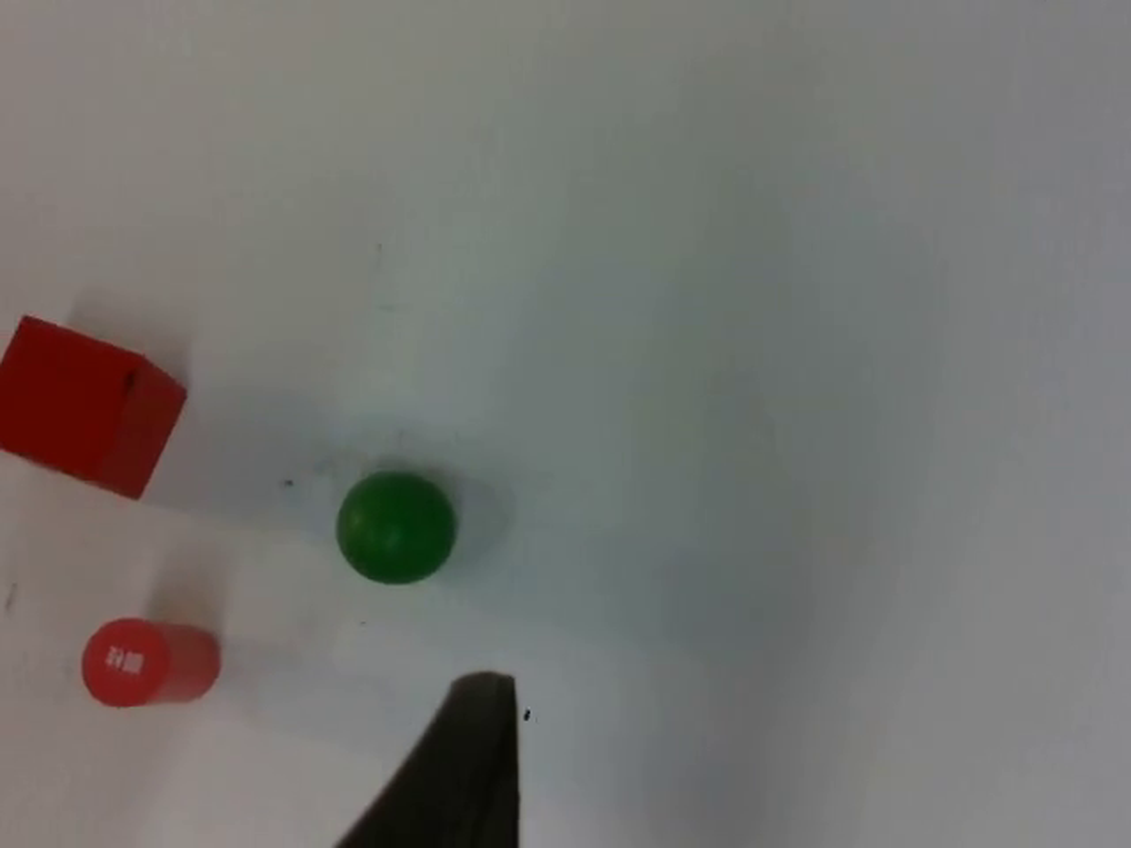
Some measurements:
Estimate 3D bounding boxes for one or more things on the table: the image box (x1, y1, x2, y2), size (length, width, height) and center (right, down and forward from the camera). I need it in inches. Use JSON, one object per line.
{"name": "red cylinder", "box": [81, 618, 221, 707], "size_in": [1.2, 1.1, 2.3], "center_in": [-5.7, 3.4, 15.1]}

